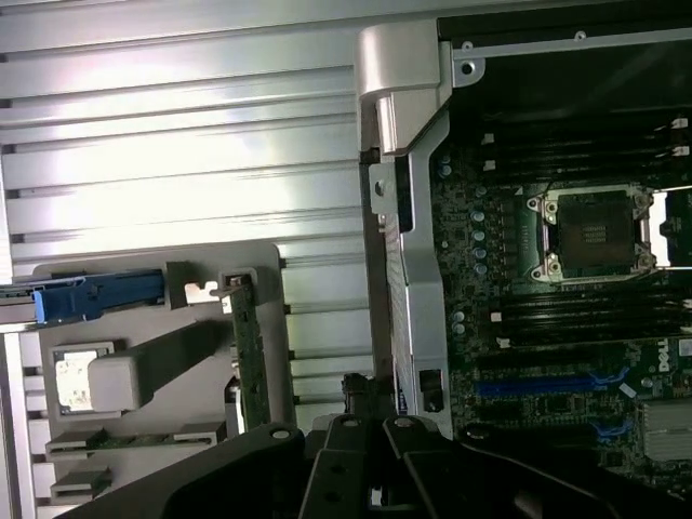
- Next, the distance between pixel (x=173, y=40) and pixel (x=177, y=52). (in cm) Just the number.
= 1.1
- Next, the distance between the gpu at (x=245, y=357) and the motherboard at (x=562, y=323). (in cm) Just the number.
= 24.4
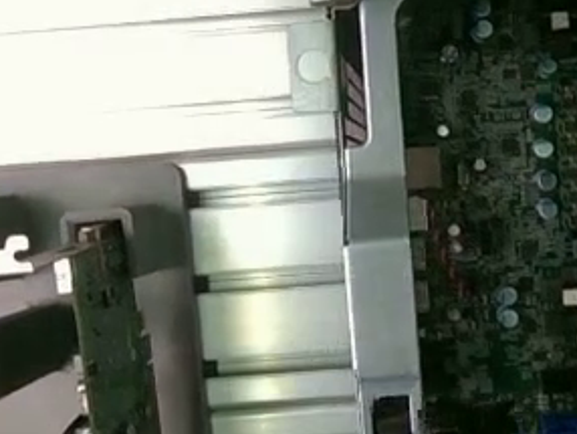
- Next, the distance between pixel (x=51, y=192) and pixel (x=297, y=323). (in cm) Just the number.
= 12.9
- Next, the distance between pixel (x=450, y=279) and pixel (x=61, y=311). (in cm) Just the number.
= 18.1
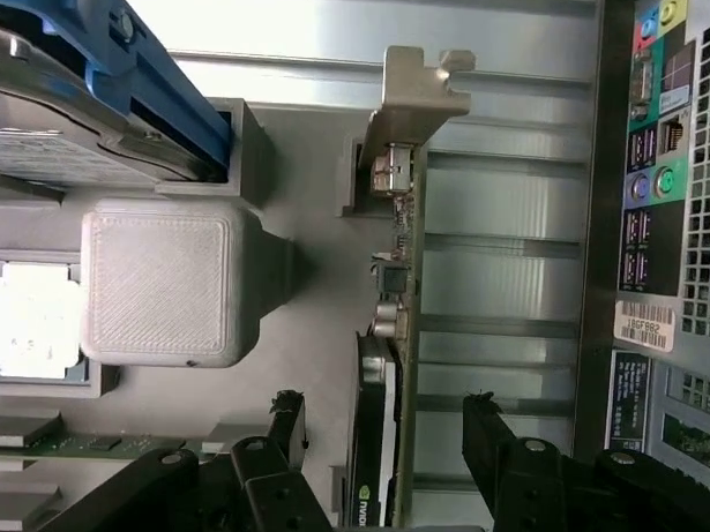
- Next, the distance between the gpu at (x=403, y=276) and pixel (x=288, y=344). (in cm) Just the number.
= 9.4
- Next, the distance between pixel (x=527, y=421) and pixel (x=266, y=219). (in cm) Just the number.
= 16.1
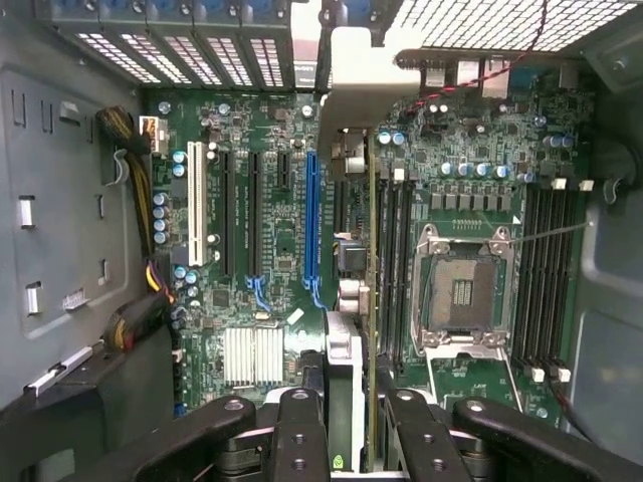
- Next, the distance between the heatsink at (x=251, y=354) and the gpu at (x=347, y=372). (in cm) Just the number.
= 18.4
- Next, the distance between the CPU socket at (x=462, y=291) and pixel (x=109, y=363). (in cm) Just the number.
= 24.0
